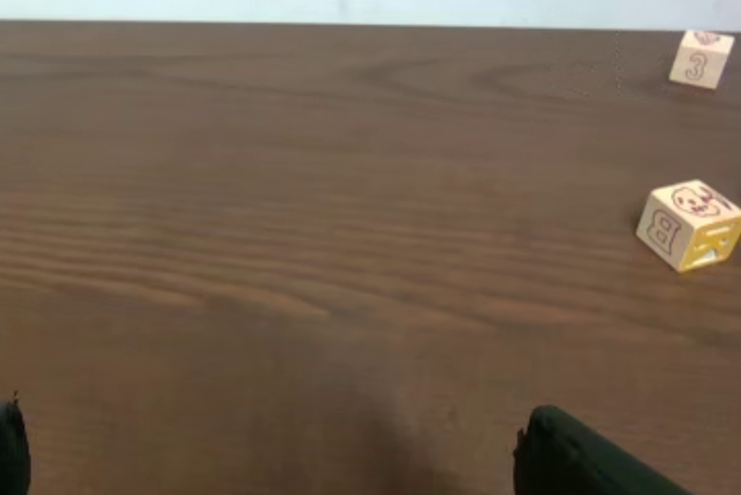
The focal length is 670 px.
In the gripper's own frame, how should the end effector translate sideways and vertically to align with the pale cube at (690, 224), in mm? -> right: 194 mm, down: 72 mm
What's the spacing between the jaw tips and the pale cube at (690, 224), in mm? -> 288 mm
